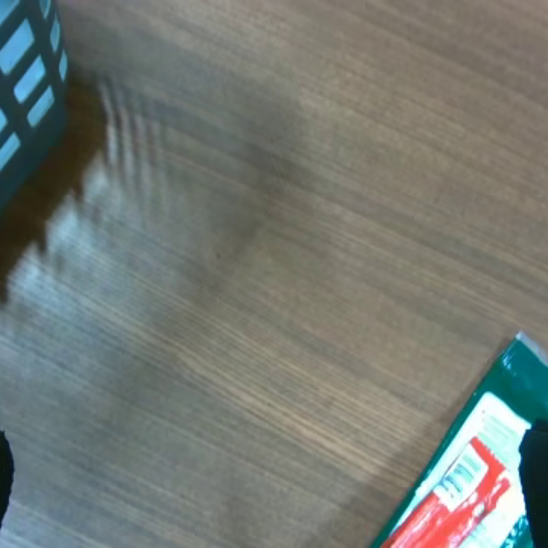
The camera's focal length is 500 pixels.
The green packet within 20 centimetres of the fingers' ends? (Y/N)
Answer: N.
